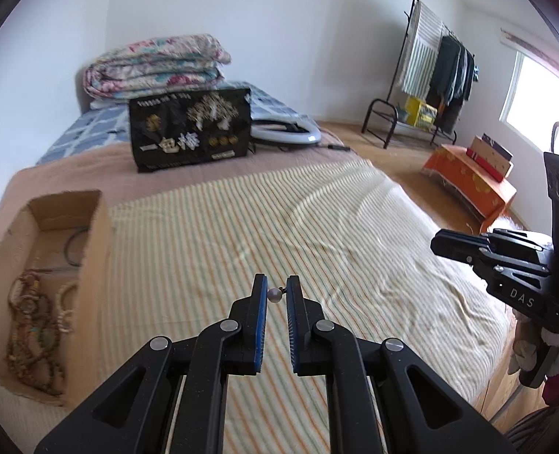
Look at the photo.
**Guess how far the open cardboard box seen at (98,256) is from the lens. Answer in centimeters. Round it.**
19 cm.

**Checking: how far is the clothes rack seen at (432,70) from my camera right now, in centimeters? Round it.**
Close to 138 cm.

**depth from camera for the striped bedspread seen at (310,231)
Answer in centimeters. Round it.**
I'd say 32 cm.

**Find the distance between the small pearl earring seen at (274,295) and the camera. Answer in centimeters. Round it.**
I'd say 12 cm.

